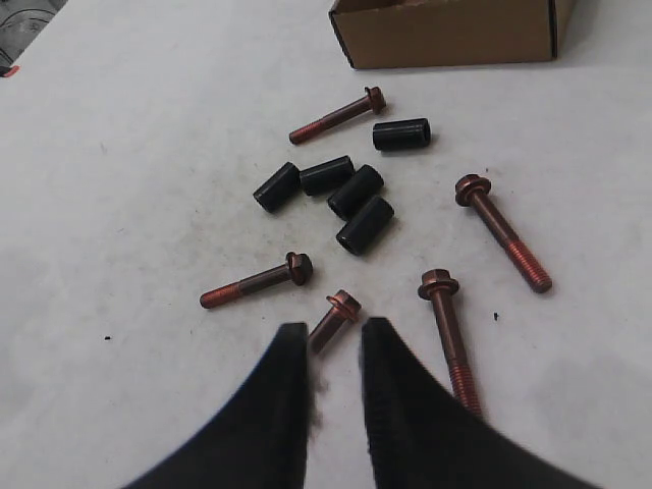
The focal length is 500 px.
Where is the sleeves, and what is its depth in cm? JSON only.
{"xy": [355, 192], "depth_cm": 29.2}
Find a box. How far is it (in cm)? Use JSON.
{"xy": [447, 36], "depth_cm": 32.2}
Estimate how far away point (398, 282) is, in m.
0.264
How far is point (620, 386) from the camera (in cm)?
19.7
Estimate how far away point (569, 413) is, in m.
0.199
